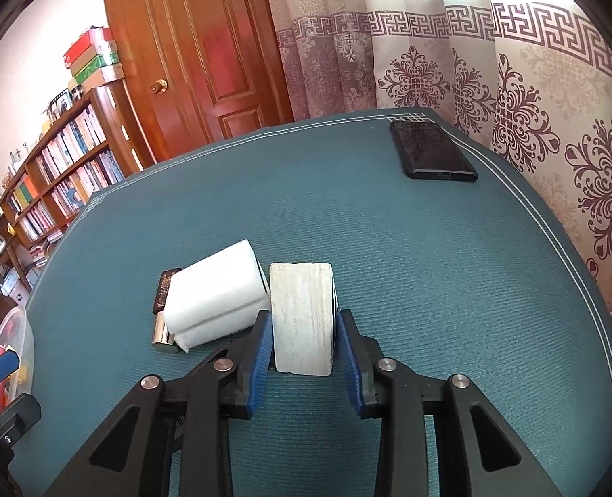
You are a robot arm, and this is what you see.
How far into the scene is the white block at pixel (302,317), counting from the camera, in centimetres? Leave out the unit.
11.2
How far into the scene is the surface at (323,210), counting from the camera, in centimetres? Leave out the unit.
20.5
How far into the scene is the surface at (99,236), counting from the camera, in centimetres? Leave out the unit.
27.7
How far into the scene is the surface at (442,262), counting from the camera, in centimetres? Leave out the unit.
14.6
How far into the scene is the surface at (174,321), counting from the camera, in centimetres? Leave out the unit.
11.9
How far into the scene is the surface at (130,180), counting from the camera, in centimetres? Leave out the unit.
41.0
